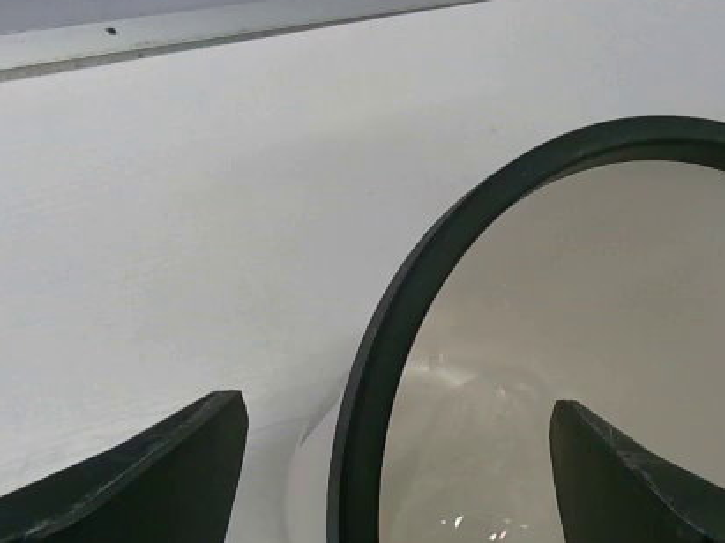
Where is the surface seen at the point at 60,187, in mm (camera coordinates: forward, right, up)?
(390, -161, 44)

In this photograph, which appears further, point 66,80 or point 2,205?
point 66,80

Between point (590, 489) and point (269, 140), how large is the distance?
0.347m

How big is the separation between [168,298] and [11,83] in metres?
0.147

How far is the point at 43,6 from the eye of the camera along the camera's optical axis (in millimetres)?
417

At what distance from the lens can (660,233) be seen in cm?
19.8

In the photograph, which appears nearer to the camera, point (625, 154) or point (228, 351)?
point (625, 154)

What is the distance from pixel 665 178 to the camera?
0.186 m

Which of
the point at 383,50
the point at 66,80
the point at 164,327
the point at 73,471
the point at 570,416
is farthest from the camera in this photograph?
the point at 383,50

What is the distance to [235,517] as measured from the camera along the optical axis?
35.6 cm

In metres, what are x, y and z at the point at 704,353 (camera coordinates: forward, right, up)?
(0.220, 0.113, -0.027)

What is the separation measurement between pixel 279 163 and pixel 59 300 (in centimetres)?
14.4

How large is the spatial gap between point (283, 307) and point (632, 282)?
22.6cm

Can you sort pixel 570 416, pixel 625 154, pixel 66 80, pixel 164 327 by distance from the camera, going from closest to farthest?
pixel 570 416
pixel 625 154
pixel 164 327
pixel 66 80

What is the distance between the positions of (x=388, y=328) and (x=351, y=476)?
0.101ft

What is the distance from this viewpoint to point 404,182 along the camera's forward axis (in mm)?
439

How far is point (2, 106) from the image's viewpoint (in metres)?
0.397

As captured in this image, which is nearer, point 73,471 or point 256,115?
point 73,471

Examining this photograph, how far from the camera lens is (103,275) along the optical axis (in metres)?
0.380

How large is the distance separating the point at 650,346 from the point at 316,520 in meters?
0.210

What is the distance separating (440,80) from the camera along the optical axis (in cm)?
46.8

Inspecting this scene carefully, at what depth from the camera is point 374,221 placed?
426mm

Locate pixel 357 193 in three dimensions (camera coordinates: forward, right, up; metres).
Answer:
(0.429, -0.002, 0.047)
